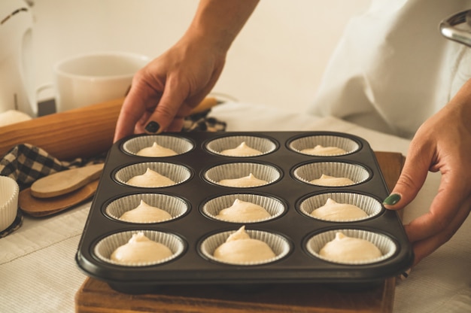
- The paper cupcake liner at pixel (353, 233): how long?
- My estimate is 72 mm.
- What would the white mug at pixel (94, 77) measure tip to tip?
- It's about 115 mm long.
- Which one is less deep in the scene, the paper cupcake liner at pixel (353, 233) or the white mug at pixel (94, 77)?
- Should be the paper cupcake liner.
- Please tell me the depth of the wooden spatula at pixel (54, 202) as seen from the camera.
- The depth is 935 mm.
